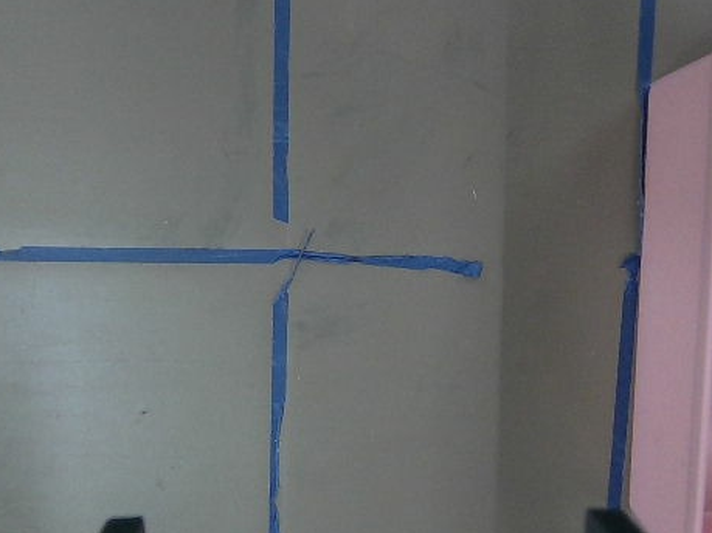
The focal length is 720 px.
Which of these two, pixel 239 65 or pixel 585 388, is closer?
pixel 239 65

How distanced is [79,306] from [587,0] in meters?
0.386

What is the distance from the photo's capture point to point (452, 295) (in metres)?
0.489

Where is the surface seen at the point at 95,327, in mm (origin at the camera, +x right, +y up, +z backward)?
(-175, -41, -474)

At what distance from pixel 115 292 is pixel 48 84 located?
141 millimetres

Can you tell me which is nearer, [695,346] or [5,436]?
[695,346]

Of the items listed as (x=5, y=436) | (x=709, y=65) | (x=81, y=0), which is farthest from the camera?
(x=5, y=436)

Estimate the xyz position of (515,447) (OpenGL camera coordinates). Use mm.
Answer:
(110, -125, -505)

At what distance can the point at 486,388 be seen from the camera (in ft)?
1.636

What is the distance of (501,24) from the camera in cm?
47.0

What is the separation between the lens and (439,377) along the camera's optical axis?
1.625 feet

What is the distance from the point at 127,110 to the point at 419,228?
205 millimetres

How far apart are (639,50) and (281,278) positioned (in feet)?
0.904

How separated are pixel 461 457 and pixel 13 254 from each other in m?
0.333

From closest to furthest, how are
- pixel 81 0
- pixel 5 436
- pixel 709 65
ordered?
pixel 709 65 → pixel 81 0 → pixel 5 436

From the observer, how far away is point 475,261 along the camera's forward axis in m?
0.487

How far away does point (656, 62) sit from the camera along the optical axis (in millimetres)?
481

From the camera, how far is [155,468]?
0.488 m

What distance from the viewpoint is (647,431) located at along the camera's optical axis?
48.2cm

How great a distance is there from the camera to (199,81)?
0.460 metres

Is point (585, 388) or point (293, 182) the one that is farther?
point (585, 388)

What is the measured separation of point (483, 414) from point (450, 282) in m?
0.095

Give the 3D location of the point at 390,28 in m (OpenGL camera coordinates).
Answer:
(0.022, 0.153, -0.465)
